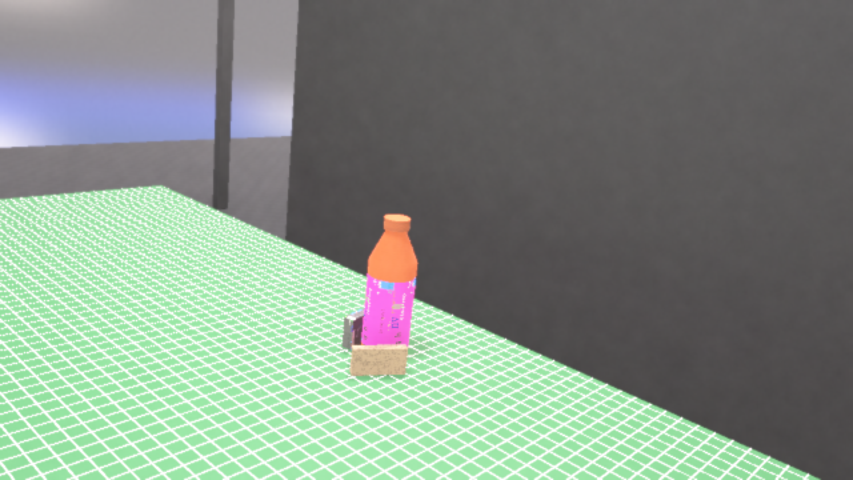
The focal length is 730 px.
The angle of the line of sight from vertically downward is 74°.
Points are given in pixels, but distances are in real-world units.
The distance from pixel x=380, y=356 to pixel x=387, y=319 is 0.05 m.
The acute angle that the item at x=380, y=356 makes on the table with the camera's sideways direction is 15°.
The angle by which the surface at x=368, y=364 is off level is 90°.
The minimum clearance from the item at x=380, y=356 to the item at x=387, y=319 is 0.02 m.
